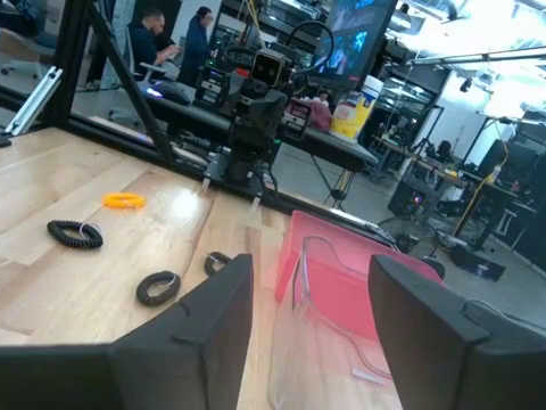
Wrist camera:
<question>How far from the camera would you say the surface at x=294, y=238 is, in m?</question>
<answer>0.591 m.</answer>
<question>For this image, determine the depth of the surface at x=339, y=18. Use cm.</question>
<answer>127.4 cm.</answer>
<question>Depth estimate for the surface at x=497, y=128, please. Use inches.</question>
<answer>189.3 in.</answer>
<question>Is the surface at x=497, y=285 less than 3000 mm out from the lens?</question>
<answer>No.</answer>
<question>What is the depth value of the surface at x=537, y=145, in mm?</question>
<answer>4661 mm.</answer>
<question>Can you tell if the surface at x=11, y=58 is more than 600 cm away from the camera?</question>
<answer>No.</answer>
